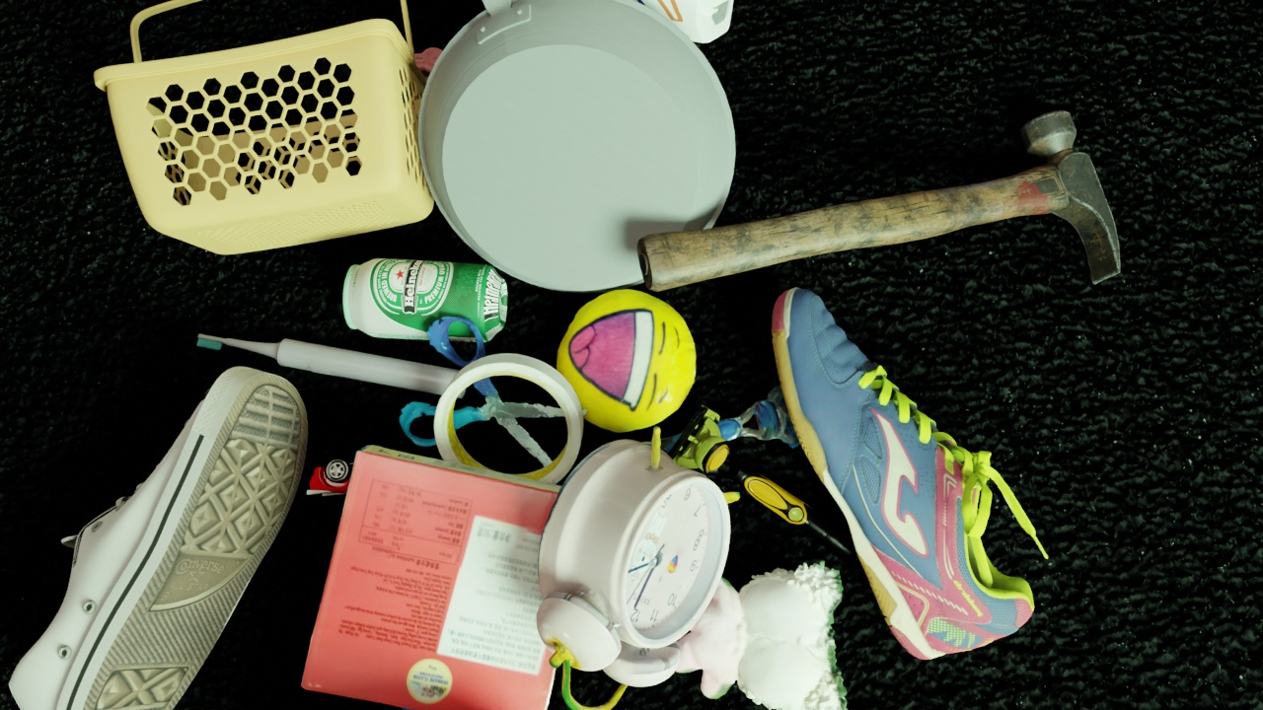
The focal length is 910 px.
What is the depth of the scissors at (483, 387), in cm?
58.8
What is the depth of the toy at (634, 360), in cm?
59.9
